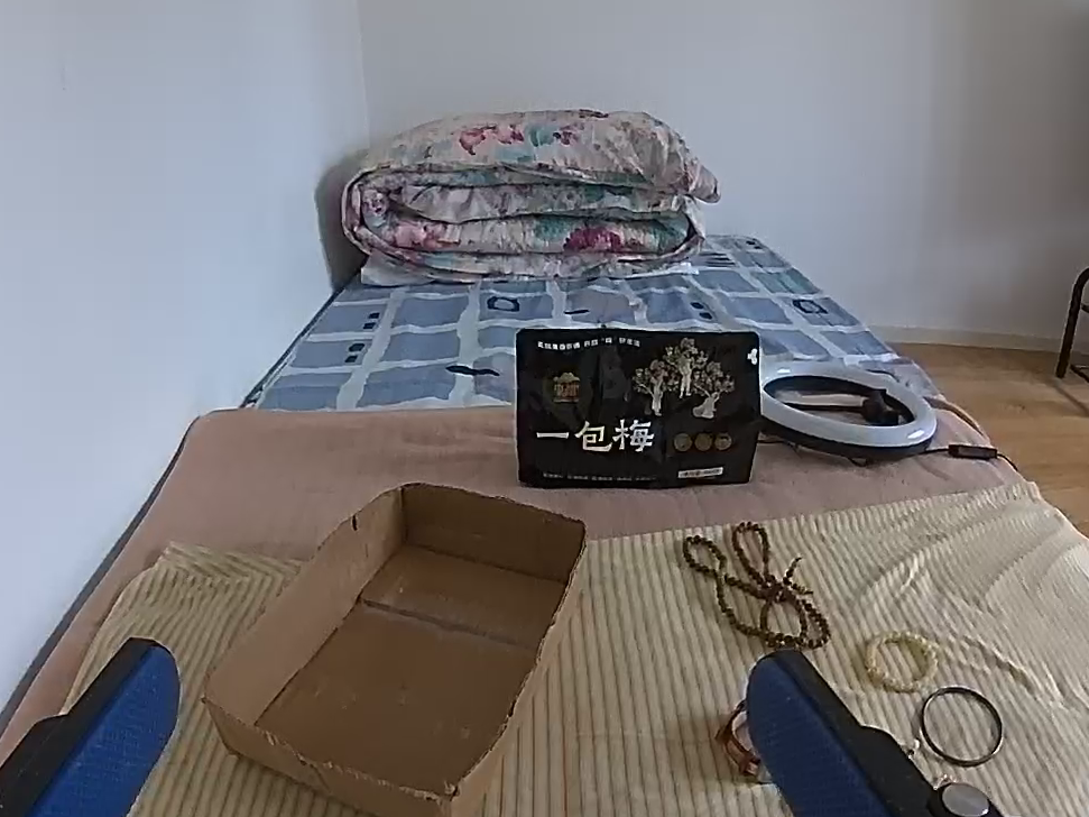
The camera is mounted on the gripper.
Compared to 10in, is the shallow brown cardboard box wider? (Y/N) N
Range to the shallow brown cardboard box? Maybe 19.0in.
